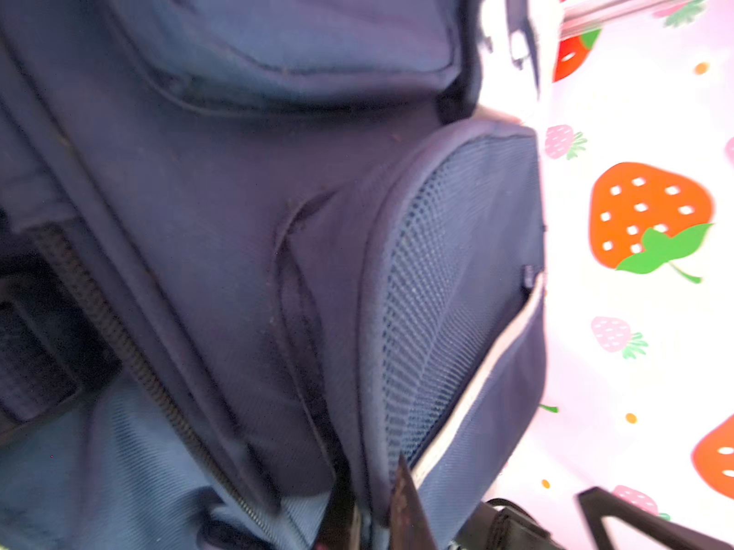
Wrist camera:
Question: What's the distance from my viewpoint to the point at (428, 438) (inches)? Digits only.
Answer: 4.5

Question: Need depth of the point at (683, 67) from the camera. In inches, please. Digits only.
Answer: 19.9

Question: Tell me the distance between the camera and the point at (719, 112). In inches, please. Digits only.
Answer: 18.8

